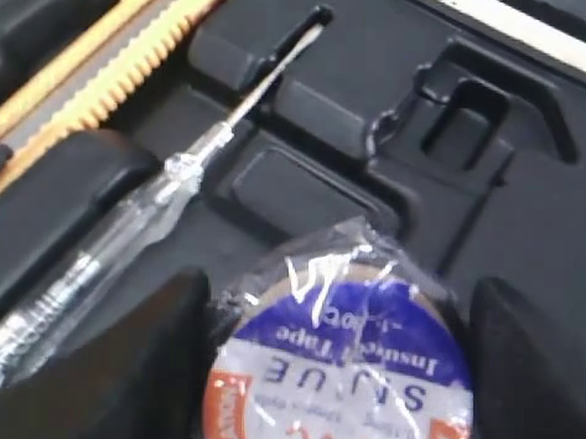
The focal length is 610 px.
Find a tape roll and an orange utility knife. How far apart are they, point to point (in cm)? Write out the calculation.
Tape roll: at (341, 371), depth ≈ 10.4 cm
Orange utility knife: at (91, 66), depth ≈ 18.8 cm
Gap across the image ≈ 9.9 cm
Depth gap = 18.8 − 10.4 = 8.4 cm
Distance = √(gap across the image² + depth gap²) = √(9.9² + 8.4²) = 13.0 cm
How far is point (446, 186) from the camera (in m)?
0.176
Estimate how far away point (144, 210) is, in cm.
15.8
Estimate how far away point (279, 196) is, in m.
0.172
